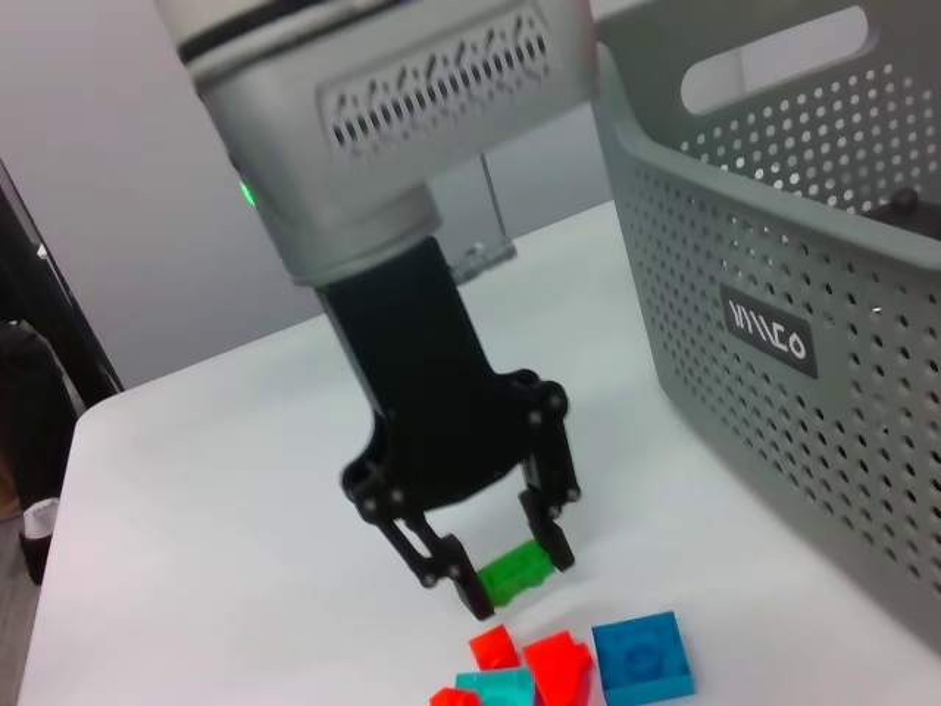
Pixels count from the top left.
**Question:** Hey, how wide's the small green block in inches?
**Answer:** 0.6

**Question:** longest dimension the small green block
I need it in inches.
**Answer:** 1.1

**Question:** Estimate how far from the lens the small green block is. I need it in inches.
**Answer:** 14.0

